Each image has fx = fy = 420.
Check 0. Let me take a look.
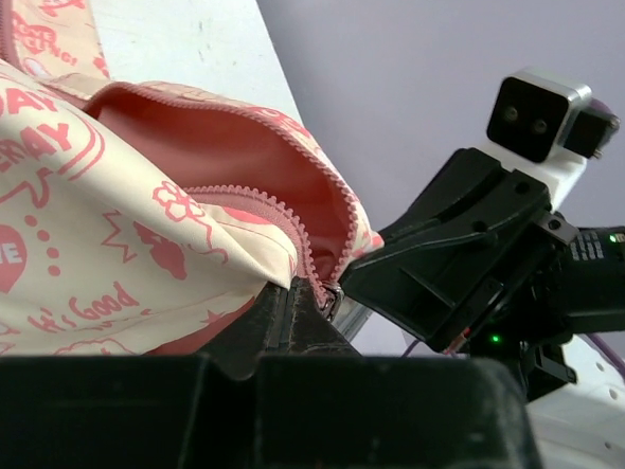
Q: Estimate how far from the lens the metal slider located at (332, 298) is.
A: 16.5 cm
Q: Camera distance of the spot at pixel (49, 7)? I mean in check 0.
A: 32.1 cm
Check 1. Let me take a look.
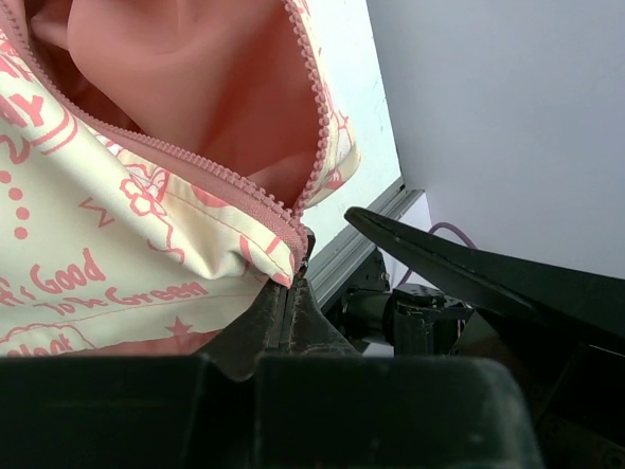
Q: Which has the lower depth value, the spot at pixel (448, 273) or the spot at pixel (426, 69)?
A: the spot at pixel (448, 273)
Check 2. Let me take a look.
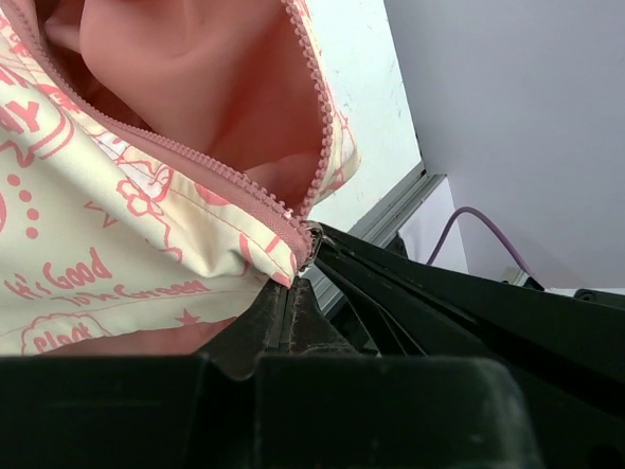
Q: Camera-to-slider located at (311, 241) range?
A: 15.1 cm
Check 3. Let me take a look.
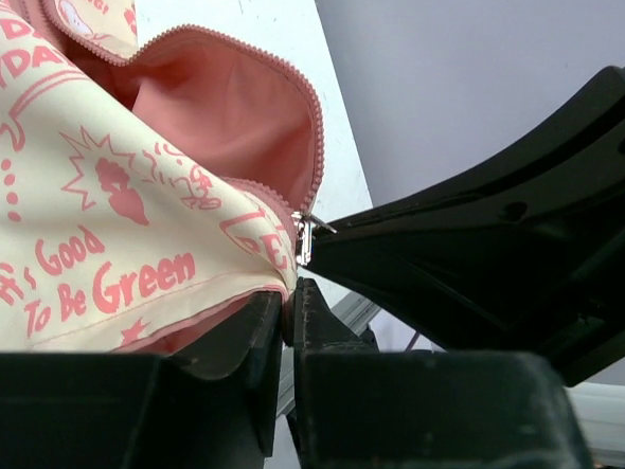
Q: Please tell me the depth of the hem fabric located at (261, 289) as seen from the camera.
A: 12.8 cm
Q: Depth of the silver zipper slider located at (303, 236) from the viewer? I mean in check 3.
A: 16.2 cm
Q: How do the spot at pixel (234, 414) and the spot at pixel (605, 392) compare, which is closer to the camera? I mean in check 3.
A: the spot at pixel (234, 414)
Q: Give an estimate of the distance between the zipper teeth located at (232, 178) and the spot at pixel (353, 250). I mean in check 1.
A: 41.1 cm
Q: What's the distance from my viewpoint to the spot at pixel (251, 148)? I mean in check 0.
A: 17.5 cm
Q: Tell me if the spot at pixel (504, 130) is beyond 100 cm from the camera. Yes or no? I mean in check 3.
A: no
